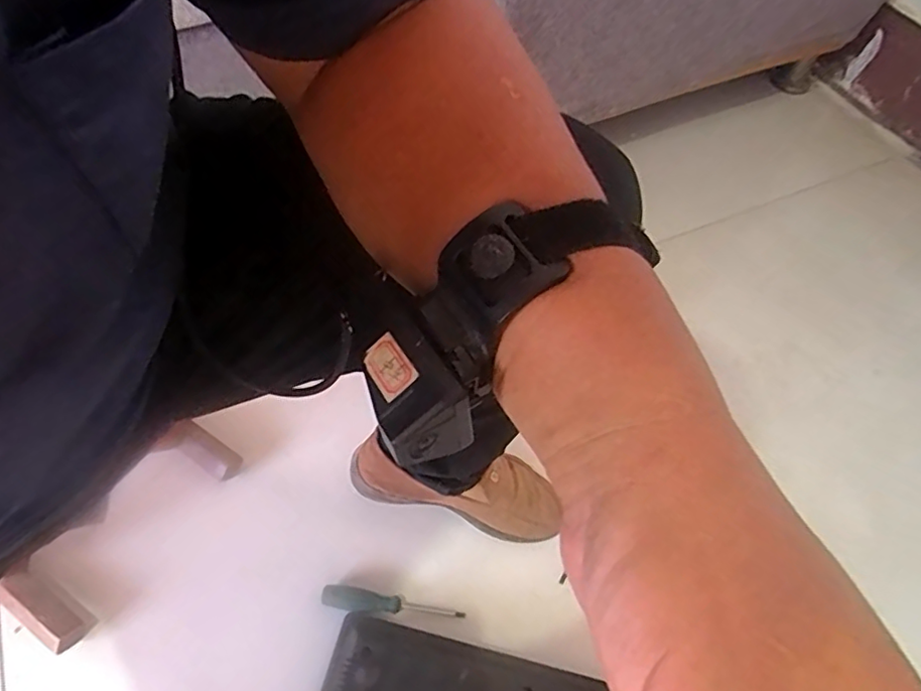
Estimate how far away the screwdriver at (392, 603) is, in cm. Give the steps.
Edge pixels: (322, 592), (463, 618)
True span across the line of sight ~ 15.8 cm
Apparent span = sqrt((463 - 322)**2 + (618 - 592)**2) = 143 px
Focal length ~ 590 px
Depth = focal length * true span / apparent span = 590 * 15.8 / 143 = 65.2 cm
